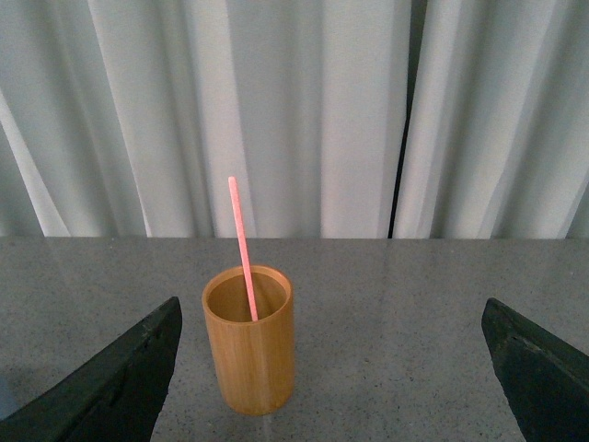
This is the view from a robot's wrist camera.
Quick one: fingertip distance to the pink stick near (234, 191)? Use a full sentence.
The gap between the jaw tips and the pink stick near (234, 191) is about 26 cm.
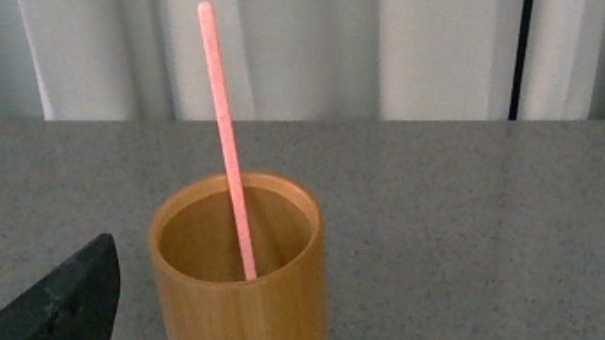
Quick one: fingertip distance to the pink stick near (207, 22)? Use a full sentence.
The gap between the jaw tips and the pink stick near (207, 22) is about 27 cm.
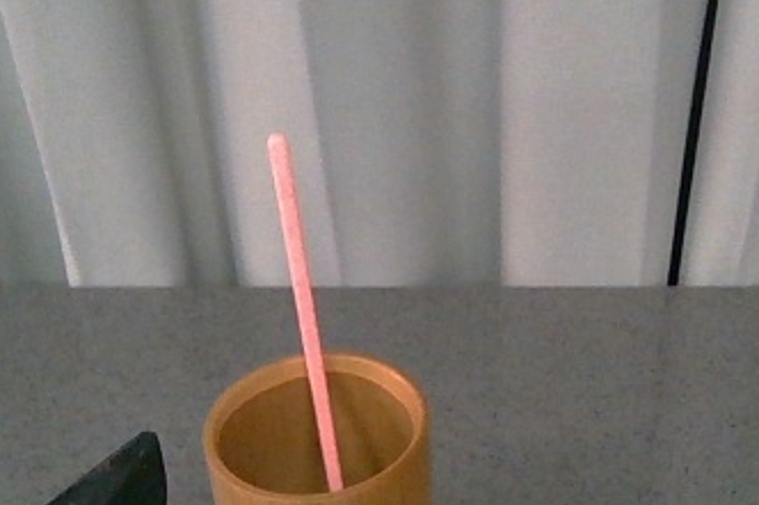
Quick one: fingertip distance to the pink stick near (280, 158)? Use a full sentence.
The gap between the jaw tips and the pink stick near (280, 158) is about 27 cm.
